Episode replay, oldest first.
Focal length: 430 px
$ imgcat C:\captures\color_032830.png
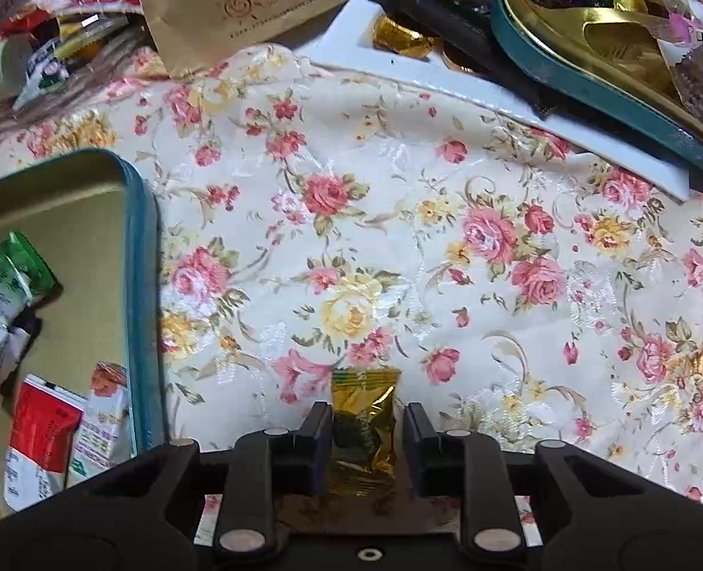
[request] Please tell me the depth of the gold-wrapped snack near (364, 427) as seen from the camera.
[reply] 144 millimetres.
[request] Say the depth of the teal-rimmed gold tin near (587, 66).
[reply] 159 millimetres.
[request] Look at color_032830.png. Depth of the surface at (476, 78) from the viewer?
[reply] 208 millimetres.
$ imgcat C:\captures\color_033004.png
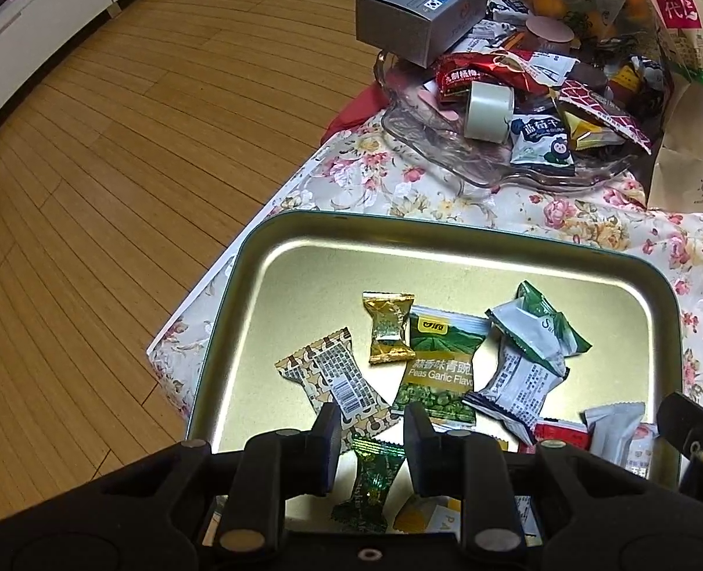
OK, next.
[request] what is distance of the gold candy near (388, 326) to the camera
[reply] 261 millimetres.
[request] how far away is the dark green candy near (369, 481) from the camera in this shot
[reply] 224 millimetres.
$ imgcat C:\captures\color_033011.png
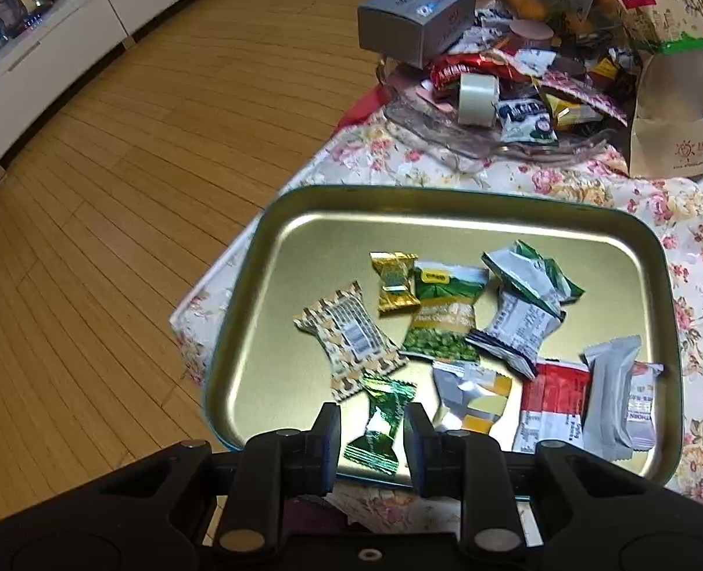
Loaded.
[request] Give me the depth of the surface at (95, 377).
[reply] 659 millimetres.
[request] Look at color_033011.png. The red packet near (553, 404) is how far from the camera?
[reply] 234 millimetres.
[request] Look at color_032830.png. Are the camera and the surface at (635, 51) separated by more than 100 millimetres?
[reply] Yes.
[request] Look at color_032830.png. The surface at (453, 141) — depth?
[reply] 200 millimetres.
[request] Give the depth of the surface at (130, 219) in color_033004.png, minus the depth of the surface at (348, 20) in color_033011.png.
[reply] -358 millimetres.
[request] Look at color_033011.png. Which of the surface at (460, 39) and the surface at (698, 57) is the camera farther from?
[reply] The surface at (460, 39).
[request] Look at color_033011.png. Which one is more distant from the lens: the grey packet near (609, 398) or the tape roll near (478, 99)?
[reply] The tape roll.
